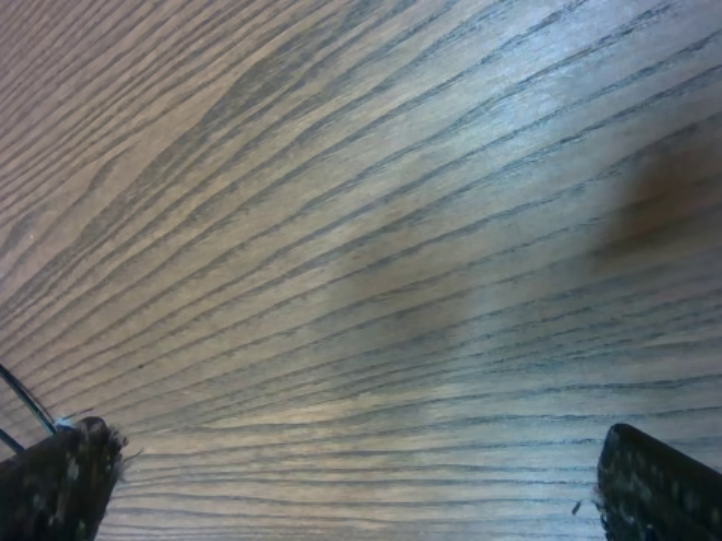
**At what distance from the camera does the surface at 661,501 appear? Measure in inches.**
Close to 3.0 inches.

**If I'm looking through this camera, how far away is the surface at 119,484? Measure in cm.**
It's about 26.0 centimeters away.

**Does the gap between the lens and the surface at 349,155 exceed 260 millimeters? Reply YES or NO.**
NO

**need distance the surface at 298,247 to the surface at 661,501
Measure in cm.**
~12.6 centimeters

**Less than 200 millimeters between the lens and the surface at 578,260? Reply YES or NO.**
YES

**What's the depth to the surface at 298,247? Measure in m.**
About 0.172 meters from the camera.

